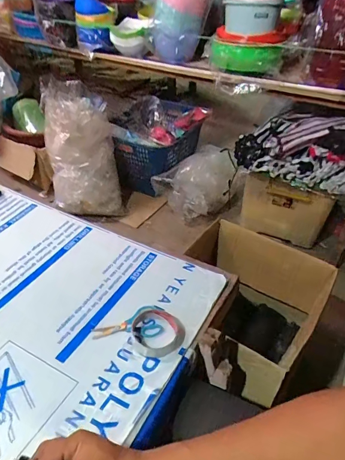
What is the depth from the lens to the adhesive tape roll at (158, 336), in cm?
62.7
